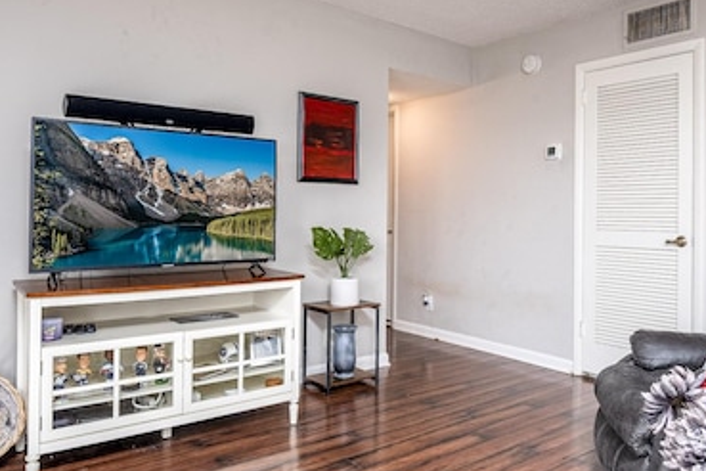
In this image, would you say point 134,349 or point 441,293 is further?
point 441,293

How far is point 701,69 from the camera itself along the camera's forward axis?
10.6ft

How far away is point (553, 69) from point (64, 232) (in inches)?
131

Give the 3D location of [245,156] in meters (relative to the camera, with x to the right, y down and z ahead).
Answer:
(-0.58, -0.44, 3.20)

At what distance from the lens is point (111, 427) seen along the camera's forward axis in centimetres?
254

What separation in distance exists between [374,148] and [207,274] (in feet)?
4.90

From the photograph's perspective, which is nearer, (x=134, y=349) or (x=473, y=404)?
(x=134, y=349)

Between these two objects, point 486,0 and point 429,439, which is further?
point 486,0

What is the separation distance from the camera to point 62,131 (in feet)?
8.70

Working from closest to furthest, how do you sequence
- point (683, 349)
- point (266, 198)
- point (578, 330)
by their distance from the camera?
point (683, 349) < point (266, 198) < point (578, 330)

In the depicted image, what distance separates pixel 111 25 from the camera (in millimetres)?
3066

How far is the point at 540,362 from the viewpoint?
4.18m

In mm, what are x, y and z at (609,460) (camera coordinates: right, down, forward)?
(1015, 885, 2174)

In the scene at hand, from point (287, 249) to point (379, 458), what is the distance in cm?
155

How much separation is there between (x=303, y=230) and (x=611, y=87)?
7.46ft

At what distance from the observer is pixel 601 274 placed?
12.4 feet

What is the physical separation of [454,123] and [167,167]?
2.76 meters

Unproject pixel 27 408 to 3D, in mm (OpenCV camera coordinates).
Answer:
(-1356, 727, 2503)

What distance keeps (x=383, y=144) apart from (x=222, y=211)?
4.76 ft

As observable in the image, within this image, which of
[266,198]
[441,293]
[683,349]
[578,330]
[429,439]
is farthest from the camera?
[441,293]

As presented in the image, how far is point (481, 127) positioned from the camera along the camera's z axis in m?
4.65

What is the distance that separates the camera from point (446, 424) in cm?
300

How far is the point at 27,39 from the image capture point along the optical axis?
2.85m
